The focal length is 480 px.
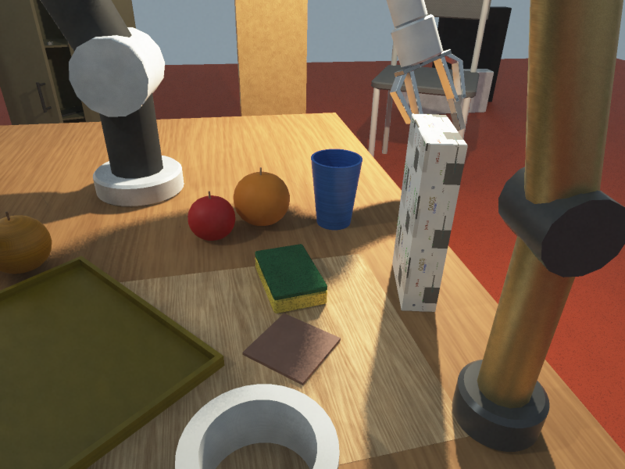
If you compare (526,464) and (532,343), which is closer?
(532,343)

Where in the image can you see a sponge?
(290, 278)

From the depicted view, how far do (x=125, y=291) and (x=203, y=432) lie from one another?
0.769ft

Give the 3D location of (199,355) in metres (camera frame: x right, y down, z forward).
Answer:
(-0.104, 0.111, 0.437)

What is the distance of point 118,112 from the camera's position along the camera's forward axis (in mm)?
629

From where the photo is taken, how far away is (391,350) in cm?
45.2

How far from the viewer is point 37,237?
527mm

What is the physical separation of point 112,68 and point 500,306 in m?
0.535

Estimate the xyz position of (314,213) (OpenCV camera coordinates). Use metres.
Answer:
(0.003, -0.031, 0.689)

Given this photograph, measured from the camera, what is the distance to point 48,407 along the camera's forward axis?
38.4 cm

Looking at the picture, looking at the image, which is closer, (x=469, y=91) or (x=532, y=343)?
(x=532, y=343)

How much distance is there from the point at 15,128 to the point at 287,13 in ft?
3.173

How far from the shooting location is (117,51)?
591 mm

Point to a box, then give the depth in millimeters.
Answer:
(426, 209), 441 millimeters

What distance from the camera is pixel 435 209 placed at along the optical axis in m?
0.441

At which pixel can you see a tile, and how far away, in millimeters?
(292,348), 447 millimeters

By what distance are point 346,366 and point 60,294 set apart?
0.315 meters

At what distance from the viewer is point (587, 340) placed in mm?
1347

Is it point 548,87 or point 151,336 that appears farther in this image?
point 151,336

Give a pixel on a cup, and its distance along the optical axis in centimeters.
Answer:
(335, 186), 60.6 centimeters

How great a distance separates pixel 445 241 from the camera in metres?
0.458
